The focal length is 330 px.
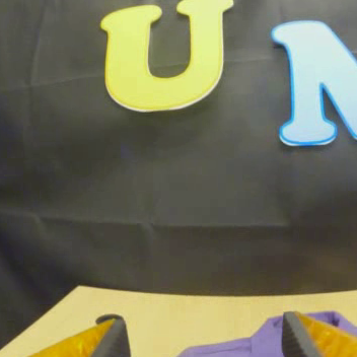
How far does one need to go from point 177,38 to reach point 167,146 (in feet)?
1.025

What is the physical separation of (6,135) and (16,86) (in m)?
0.171

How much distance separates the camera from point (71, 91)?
818 mm

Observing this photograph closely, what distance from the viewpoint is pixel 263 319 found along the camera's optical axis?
0.586 metres

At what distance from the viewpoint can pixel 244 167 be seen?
715 millimetres

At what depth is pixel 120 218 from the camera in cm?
80.8

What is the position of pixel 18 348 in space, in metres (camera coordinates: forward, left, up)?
(0.477, 0.306, -0.360)

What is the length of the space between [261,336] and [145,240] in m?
0.402

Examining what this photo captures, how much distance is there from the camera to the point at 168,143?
75.9cm

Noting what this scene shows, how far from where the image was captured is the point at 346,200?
2.116 ft

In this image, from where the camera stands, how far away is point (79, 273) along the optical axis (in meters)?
0.861

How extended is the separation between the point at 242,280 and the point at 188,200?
258mm

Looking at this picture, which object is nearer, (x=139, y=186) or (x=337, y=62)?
(x=337, y=62)

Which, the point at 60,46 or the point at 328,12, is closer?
the point at 328,12

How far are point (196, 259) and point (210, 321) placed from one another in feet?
0.640

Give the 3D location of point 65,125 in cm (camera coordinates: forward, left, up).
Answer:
(82.6, 30.6, 16.1)

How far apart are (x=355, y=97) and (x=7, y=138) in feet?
3.113

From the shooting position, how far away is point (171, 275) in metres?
0.786

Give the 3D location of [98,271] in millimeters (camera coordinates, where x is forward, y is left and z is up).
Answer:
(842, 222, -289)

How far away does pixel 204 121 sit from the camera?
0.733 meters
